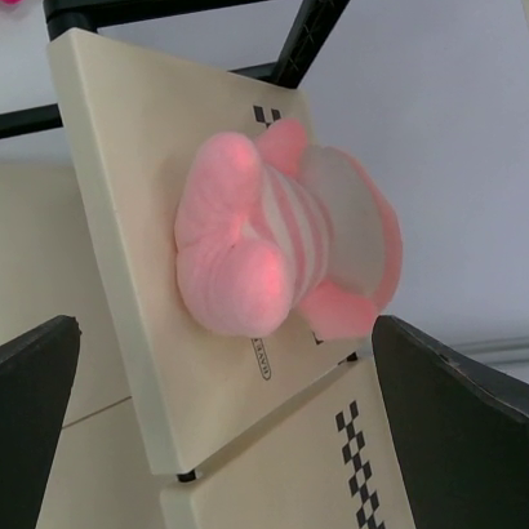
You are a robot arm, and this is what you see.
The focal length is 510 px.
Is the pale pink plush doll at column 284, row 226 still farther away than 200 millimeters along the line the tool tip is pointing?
No.
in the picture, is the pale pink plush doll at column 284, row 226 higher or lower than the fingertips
Higher.
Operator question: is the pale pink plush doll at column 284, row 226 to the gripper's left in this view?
No.
